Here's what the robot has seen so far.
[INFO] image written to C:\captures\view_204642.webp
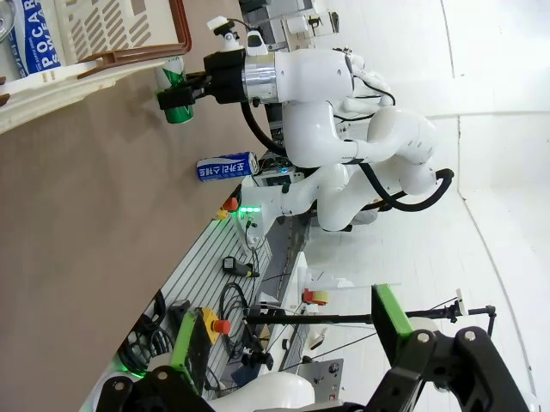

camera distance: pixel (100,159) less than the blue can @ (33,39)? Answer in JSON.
{"result": false}

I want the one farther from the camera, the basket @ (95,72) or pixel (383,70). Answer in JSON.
{"result": "pixel (383,70)"}

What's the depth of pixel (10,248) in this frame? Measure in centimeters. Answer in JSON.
{"result_cm": 27.3}

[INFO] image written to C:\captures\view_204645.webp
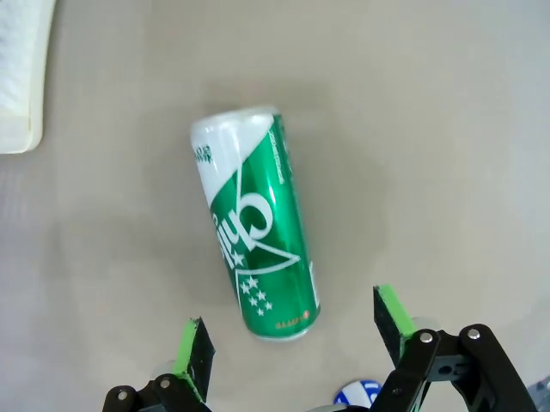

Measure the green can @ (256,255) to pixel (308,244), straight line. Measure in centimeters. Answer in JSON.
{"result_cm": 6.1}

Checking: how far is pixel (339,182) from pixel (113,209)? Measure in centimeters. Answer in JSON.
{"result_cm": 15.1}

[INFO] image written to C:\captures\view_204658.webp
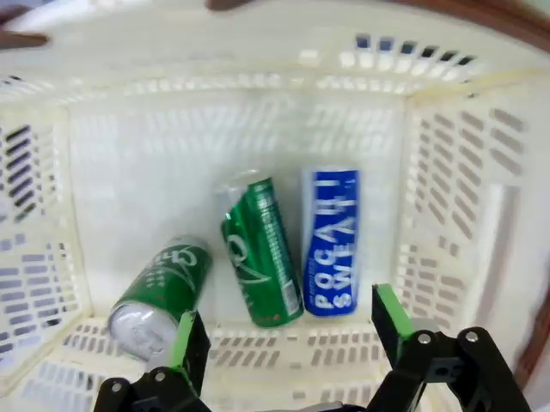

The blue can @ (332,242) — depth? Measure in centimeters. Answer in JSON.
{"result_cm": 22.1}

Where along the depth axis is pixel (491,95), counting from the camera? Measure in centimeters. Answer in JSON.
{"result_cm": 13.9}

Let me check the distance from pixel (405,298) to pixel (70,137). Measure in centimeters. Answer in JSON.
{"result_cm": 35.4}

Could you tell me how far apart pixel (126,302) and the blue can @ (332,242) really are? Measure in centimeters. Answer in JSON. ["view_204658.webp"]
{"result_cm": 14.5}

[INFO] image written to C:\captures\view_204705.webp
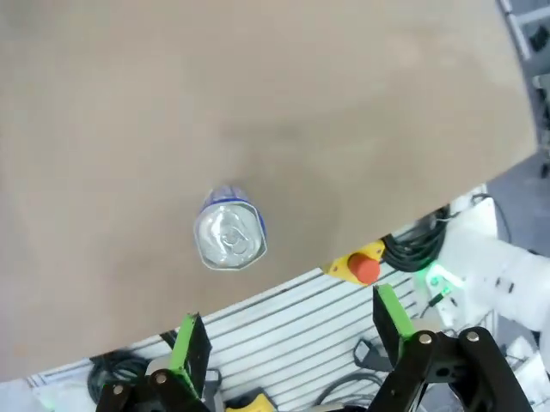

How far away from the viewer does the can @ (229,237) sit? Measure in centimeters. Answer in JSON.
{"result_cm": 22.3}

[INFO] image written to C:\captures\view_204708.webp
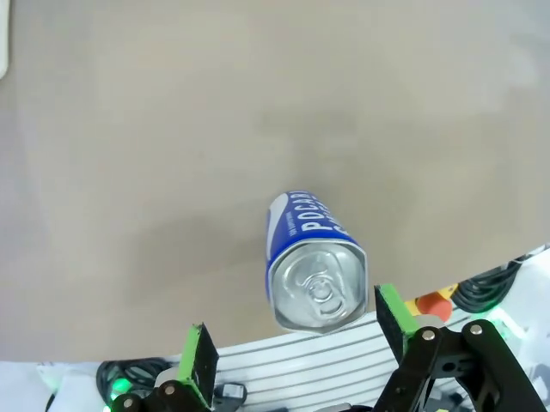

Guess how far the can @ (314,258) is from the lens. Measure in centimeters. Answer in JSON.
{"result_cm": 14.5}

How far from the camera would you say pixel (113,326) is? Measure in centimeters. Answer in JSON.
{"result_cm": 27.0}

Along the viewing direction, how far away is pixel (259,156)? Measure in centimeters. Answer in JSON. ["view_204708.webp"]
{"result_cm": 24.4}

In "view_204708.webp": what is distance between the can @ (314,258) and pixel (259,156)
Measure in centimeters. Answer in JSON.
{"result_cm": 12.2}

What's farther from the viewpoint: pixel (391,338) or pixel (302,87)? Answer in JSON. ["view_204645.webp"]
{"result": "pixel (302,87)"}

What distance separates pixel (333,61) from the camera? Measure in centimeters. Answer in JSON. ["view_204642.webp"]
{"result_cm": 42.9}

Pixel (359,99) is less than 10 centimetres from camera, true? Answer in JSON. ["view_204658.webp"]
{"result": false}

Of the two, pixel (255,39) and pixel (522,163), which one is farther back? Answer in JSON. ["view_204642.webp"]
{"result": "pixel (522,163)"}

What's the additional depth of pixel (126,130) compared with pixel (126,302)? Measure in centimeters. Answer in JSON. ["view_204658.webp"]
{"result_cm": 8.1}

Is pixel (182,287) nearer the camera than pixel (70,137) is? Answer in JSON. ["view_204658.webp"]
{"result": true}

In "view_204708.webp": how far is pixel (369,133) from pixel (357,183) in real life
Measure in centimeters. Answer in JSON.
{"result_cm": 4.4}

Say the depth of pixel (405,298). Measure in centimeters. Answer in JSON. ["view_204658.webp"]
{"result_cm": 26.8}

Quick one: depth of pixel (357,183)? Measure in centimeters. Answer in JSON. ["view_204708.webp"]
{"result_cm": 25.5}

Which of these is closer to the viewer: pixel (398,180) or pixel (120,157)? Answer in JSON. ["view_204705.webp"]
{"result": "pixel (120,157)"}

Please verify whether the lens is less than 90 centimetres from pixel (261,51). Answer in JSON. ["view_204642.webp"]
{"result": true}

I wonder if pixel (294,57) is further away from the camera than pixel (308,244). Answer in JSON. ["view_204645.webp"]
{"result": false}

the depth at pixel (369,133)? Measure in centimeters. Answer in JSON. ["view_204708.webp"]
{"result_cm": 24.6}

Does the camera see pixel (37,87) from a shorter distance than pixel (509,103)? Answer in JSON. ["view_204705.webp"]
{"result": true}

